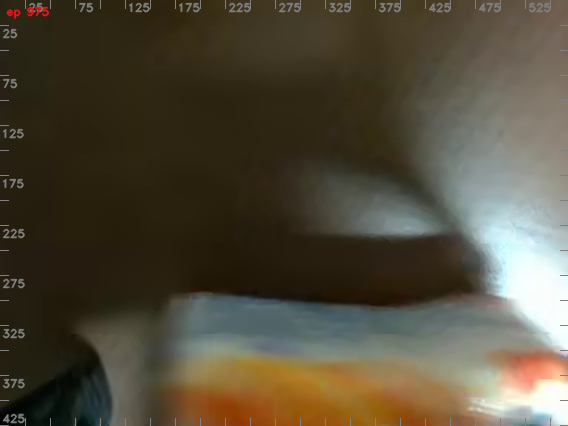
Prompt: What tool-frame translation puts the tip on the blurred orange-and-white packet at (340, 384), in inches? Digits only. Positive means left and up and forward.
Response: (-0.1, +0.4, -0.4)

